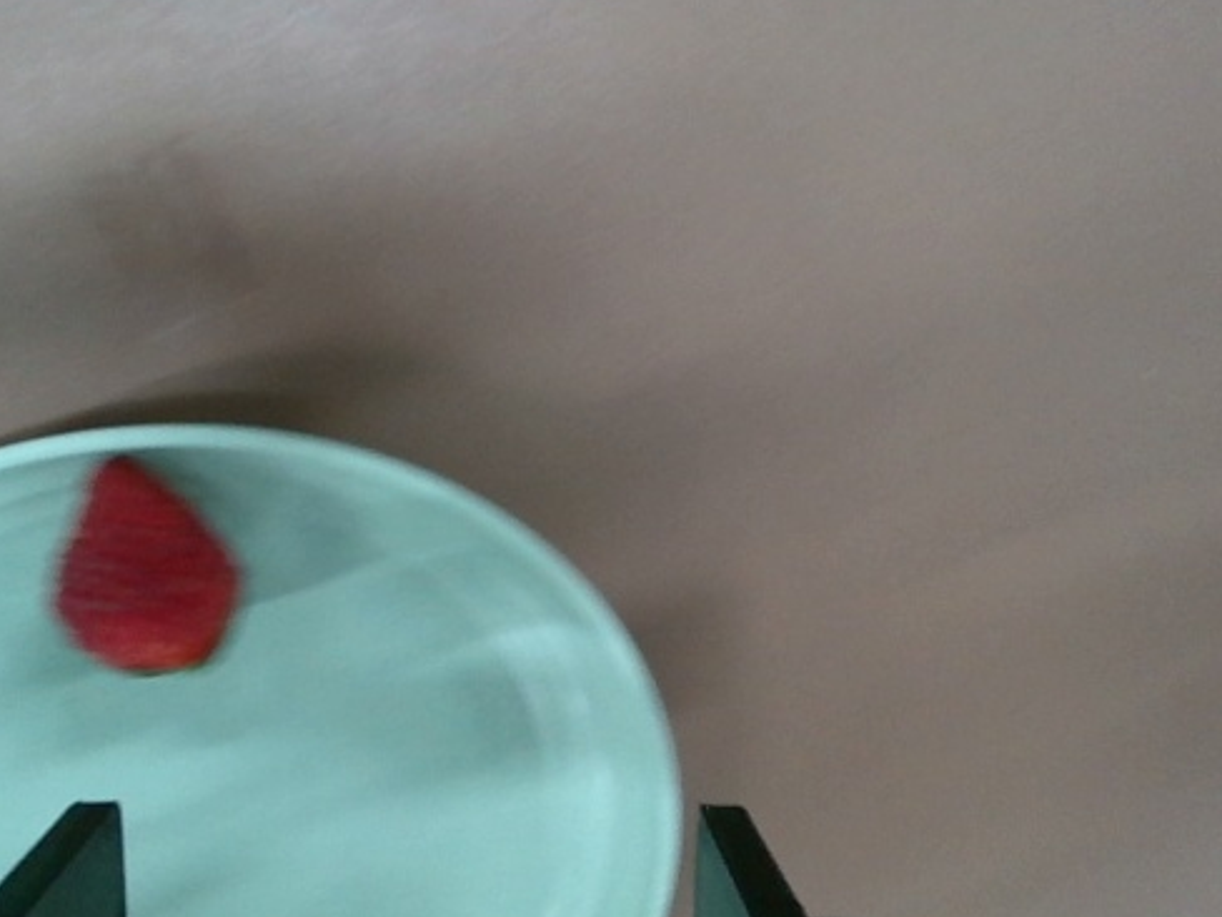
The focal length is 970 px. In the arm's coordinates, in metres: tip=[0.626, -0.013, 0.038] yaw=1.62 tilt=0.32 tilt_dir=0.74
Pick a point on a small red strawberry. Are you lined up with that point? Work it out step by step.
Small red strawberry: at (146, 597)
Where the gripper would land: (383, 703)
Gap right in the image ~ -0.040 m
Gap up in the image ~ 0.041 m
Image right, in the arm's axes = (cos(yaw), sin(yaw)) = (cos(1.62), sin(1.62)) = (-0.049, 0.999)
Image up, in the arm's axes = (-sin(yaw), cos(yaw)) = (-0.999, -0.049)
Move = gap right * image right + gap up * image up = -0.040 * (-0.049, 0.999) + 0.041 * (-0.999, -0.049) = (-0.039, -0.042) m
Goal = tip + move = (0.626, -0.013) + (-0.039, -0.042) = (0.587, -0.055) m
Distance to move = sqrt((-0.039)**2 + (-0.042)**2) = 0.057 m
Lined up (within 0.02 m)? 0.057 >= 0.02, so no
